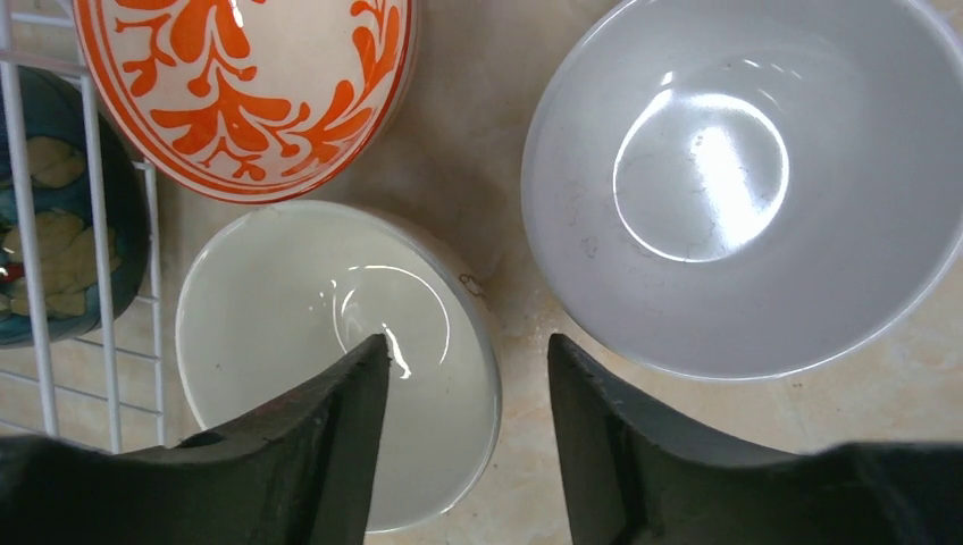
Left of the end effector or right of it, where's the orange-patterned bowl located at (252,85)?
left
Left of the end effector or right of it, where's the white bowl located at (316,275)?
left
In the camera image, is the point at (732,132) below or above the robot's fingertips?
above
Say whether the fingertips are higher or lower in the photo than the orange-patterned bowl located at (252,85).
lower
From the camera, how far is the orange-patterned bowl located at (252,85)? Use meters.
0.190 meters
